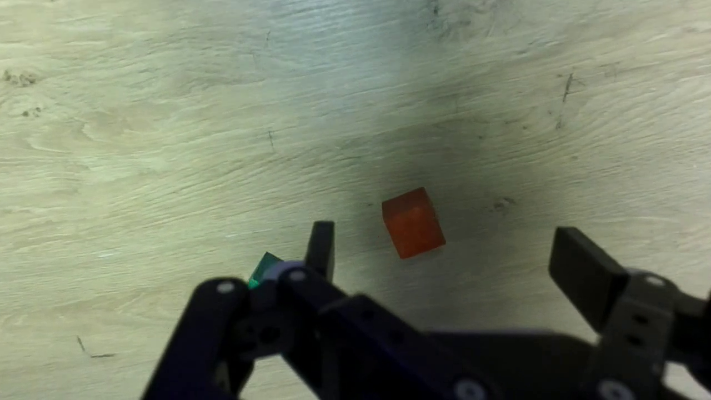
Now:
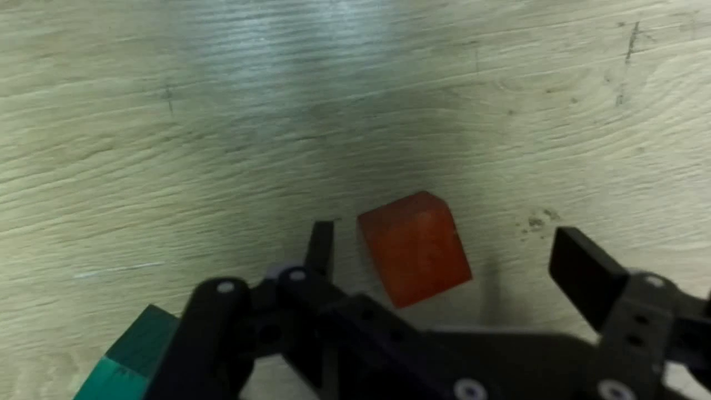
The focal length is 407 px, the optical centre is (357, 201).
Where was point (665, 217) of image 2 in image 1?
[592, 201]
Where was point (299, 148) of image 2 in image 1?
[345, 164]
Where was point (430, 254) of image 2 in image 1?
[419, 230]
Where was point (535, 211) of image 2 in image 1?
[497, 199]
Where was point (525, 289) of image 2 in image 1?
[491, 246]
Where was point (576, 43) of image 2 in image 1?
[526, 90]
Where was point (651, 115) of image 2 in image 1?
[581, 134]
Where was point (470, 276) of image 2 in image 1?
[444, 242]
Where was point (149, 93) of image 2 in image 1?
[259, 136]
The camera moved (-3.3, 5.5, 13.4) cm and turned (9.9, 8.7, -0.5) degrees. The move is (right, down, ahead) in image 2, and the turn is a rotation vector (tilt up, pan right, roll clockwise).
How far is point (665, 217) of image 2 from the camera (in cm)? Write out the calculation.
Same point in image 1: (592, 201)
Lens distortion: small
Corrected for the turn = (592, 201) rotated by (-9.9, -8.7, 0.5) degrees = (518, 271)
Parallax in x = 518 - 665 = -147 px
Pixels from centre = 518 - 357 = 161 px
Depth = (focal length * move right - pixels from centre * move ahead) / parallax = (407 * (-3.3) - 161 * 13.4) / (-147) = (-1343.1 - 2157.4) / (-147) = -3500.5 / (-147) = 23.8 cm
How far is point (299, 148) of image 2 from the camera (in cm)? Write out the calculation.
Same point in image 1: (345, 164)
Lens distortion: small
Corrected for the turn = (345, 164) rotated by (-9.9, -8.7, 0.5) degrees = (282, 234)
Parallax in y = 234 - 148 = 86 px
Pixels from centre = 234 - 201 = 33 px
Depth = (focal length * move down - pixels from centre * move ahead) / parallax = (407 * 5.5 - 33 * 13.4) / 86 = (2238.5 - 442.2) / 86 = 1796.3 / 86 = 20.9 cm
